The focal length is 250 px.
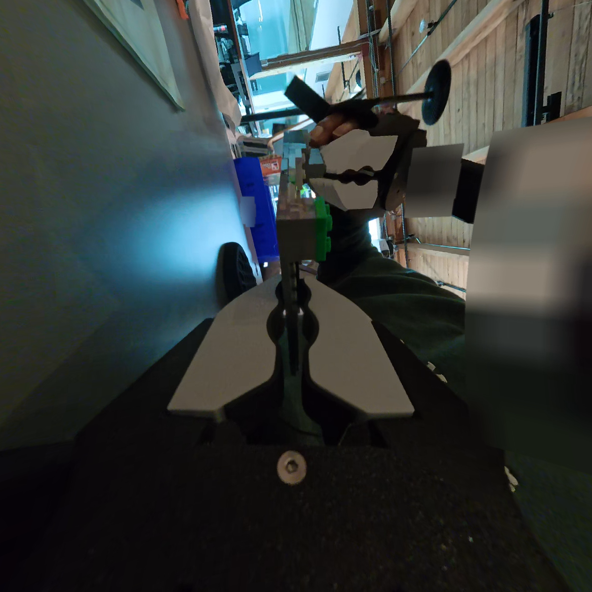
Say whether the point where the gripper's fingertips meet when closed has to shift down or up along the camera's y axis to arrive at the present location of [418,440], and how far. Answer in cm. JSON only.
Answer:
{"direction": "down", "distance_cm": 4.3}

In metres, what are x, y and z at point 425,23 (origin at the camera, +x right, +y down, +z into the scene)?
(1.816, -3.824, 3.487)

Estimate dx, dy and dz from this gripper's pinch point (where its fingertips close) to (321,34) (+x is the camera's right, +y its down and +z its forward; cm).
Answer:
(51.7, -523.5, 482.9)

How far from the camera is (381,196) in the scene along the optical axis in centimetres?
24.6

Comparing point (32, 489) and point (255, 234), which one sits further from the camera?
point (255, 234)

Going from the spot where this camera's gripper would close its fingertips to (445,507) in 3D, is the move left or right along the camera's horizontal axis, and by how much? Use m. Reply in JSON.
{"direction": "right", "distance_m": 0.028}

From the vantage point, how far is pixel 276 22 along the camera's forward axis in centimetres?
468.1

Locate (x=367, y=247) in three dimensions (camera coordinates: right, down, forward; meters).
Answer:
(0.123, -0.084, 0.429)

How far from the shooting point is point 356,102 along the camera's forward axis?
7.66 inches

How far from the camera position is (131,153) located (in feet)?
0.510

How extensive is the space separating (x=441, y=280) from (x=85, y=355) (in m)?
4.986

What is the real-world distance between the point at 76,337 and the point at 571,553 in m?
0.256

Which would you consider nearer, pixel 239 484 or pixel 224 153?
pixel 239 484

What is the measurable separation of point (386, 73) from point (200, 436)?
246.21 inches

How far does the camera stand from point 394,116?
7.77 inches

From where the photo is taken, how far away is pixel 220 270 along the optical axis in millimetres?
302

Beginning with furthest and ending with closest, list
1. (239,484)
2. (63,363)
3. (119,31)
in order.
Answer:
(119,31)
(63,363)
(239,484)

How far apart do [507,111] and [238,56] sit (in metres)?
2.866

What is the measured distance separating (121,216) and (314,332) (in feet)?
0.397

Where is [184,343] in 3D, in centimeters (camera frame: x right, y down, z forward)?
(-3.7, 1.6, 8.3)

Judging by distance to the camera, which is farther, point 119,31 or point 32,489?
point 119,31

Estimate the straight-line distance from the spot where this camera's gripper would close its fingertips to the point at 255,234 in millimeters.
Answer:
607

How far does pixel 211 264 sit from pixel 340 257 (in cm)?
22.3

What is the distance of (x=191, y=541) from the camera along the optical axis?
40 mm

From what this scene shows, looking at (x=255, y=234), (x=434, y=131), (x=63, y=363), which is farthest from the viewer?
(x=434, y=131)

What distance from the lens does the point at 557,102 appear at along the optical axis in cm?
201.0

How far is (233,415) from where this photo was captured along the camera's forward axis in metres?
0.064
